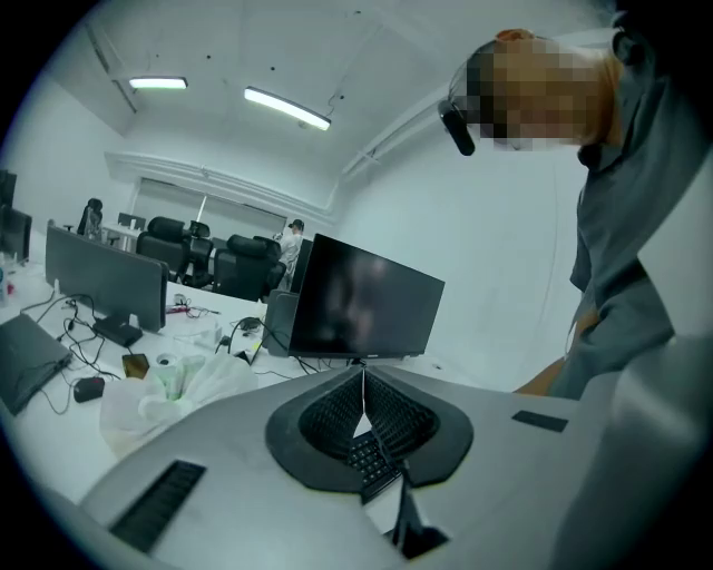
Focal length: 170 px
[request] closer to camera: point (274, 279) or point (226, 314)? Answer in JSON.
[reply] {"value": "point (226, 314)"}
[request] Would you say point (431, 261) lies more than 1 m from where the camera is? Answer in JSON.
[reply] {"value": true}
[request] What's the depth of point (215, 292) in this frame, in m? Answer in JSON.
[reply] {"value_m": 1.28}
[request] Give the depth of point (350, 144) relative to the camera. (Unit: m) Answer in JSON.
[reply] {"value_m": 2.41}
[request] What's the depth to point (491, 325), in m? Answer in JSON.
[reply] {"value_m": 0.79}
